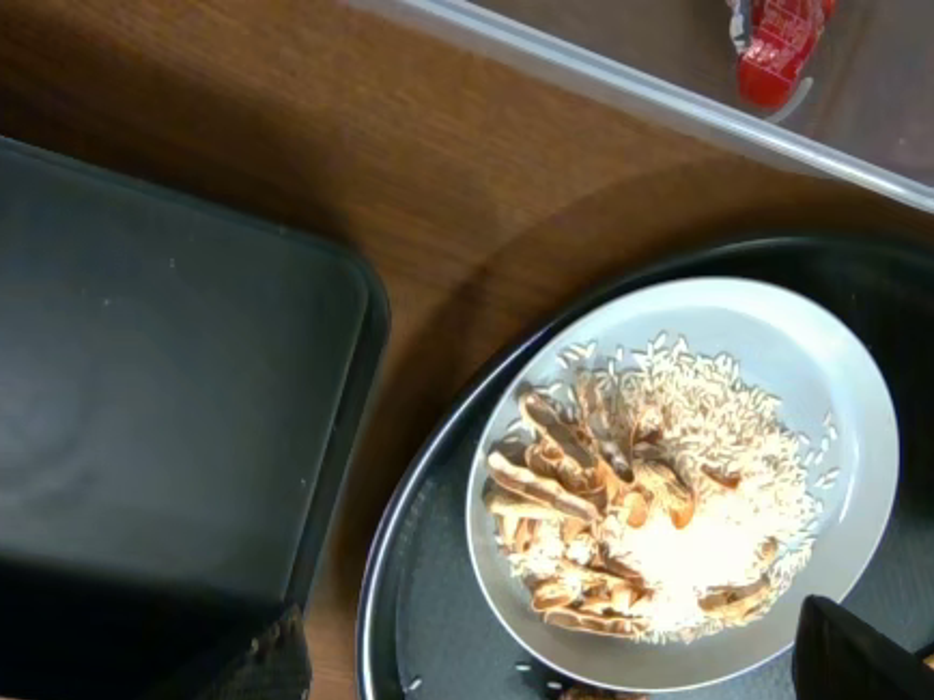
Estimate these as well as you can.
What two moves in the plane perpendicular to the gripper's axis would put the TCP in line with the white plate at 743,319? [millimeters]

Move the gripper 76 mm right and 27 mm down.

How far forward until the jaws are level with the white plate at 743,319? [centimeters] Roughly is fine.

Roughly 20 cm ahead of the tips.

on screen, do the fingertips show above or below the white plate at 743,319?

The fingertips appear below the white plate at 743,319 in the picture.

